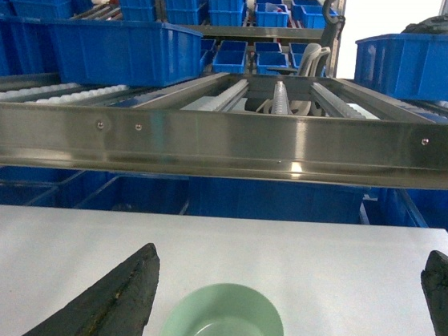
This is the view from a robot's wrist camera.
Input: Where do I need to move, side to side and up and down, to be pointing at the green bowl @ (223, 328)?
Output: left: 5.6cm / down: 25.3cm
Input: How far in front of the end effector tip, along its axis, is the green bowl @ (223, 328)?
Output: 15.8cm
